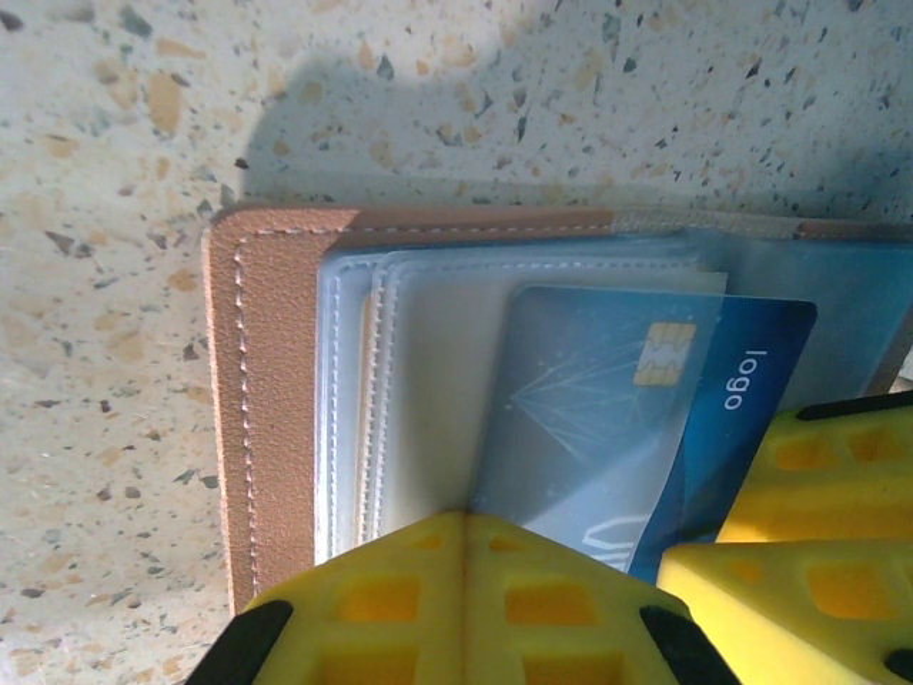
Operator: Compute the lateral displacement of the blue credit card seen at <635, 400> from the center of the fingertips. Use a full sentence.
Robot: The off-center distance of the blue credit card seen at <635, 400> from the gripper centerline is 2.7 cm right.
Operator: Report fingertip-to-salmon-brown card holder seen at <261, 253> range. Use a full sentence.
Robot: From the fingertips, the distance to the salmon-brown card holder seen at <261, 253> comes to 5.8 cm.
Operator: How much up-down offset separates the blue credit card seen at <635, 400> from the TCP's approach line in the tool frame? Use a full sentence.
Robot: According to the wrist camera, the blue credit card seen at <635, 400> sits relative to the claw's center line at 2.4 cm up.
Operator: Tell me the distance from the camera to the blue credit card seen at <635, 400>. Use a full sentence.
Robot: From where the picture was taken, the blue credit card seen at <635, 400> is about 8.9 cm away.
